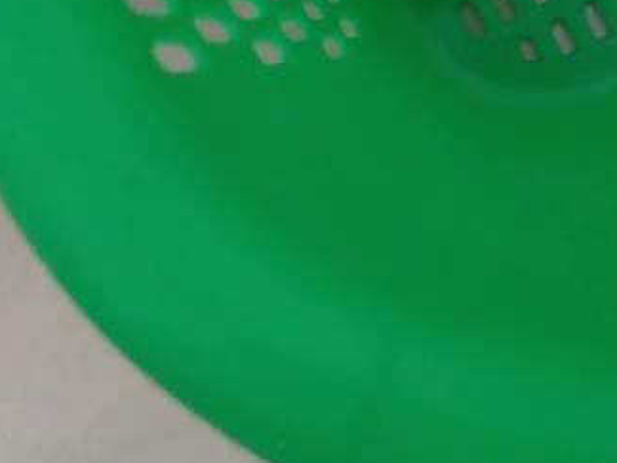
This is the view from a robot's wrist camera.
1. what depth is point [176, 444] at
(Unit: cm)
18
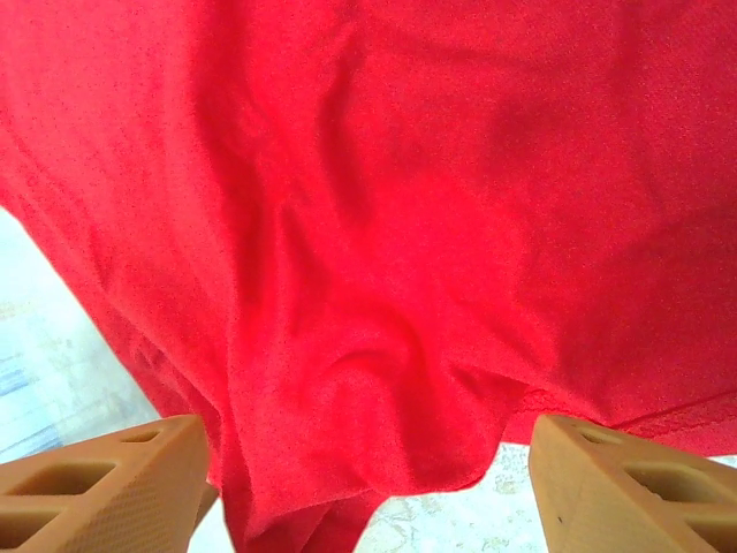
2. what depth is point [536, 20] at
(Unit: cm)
10
